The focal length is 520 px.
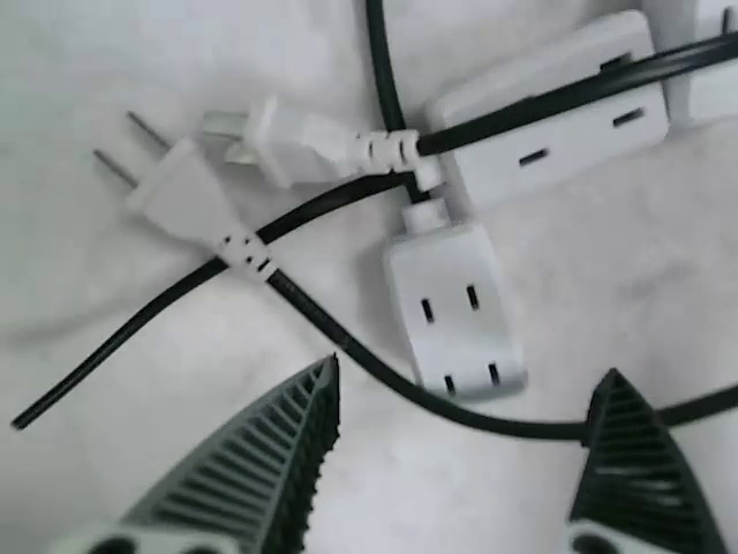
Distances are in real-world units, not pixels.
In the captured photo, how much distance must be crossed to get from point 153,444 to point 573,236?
5.66 inches

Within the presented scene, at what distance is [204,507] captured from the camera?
0.276ft

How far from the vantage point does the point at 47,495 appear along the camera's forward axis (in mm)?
187

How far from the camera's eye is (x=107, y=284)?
5.70 inches

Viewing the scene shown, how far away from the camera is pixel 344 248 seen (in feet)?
0.447

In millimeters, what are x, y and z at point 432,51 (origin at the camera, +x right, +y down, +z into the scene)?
(16, -47, 113)

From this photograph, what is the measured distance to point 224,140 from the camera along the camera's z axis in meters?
0.125

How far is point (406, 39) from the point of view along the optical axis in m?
0.112

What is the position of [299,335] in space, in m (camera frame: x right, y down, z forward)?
(-0.017, 0.018, 0.149)

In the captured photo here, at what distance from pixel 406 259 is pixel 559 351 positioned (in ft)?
0.191

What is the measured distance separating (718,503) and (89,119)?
23.3cm

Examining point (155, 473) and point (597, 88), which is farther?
point (155, 473)

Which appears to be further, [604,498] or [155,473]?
[155,473]

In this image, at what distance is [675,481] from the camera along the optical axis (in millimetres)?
84

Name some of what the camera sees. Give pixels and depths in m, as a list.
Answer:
- loose plug [174, 196]: 0.118 m
- face-up socket [456, 313]: 0.126 m

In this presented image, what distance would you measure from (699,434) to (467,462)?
7.4cm

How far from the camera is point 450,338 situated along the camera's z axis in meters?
0.129

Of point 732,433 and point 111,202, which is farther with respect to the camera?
point 732,433
